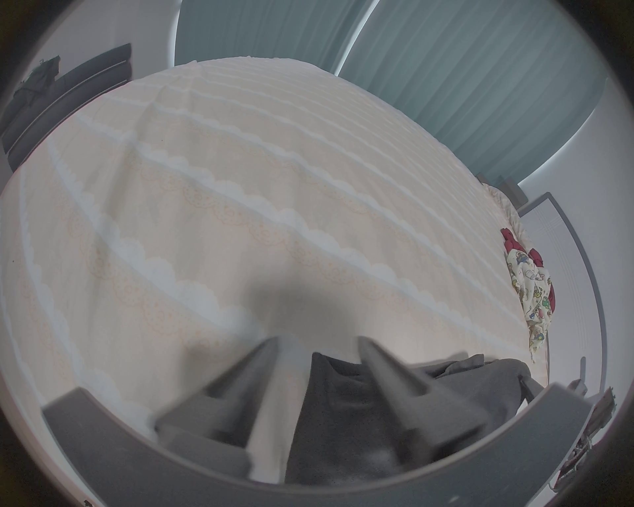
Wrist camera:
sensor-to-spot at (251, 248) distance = 10 cm
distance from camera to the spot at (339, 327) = 10 cm
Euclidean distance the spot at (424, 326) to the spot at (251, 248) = 15 cm
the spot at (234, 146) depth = 14 cm
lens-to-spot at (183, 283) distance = 8 cm
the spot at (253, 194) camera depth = 12 cm
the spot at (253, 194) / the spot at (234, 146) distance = 7 cm
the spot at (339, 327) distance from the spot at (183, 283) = 10 cm
